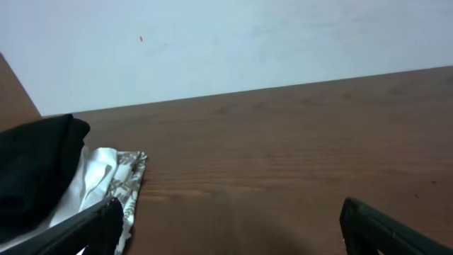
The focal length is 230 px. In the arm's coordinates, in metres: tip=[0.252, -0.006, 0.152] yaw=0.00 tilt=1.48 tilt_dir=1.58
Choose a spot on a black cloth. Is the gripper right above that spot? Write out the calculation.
Black cloth: pixel (41, 145)
Where the gripper would land: below the picture
Gap right in the picture ~ -0.216 m
Gap up in the picture ~ 0.145 m
Picture right, in the arm's axes = (cos(yaw), sin(yaw)) = (cos(0.00), sin(0.00)) = (1.000, 0.000)
Picture up, in the arm's axes = (-sin(yaw), cos(yaw)) = (0.000, 1.000)
Move = gap right * picture right + gap up * picture up = -0.216 * (1.000, 0.000) + 0.145 * (0.000, 1.000) = (-0.216, 0.145) m
Target = tip + move = (0.252, -0.006) + (-0.216, 0.145) = (0.036, 0.139) m
Length of the move = sqrt((-0.216)**2 + 0.145**2) = 0.260 m
Lined up (within 0.02 m)? 0.260 >= 0.02, so no
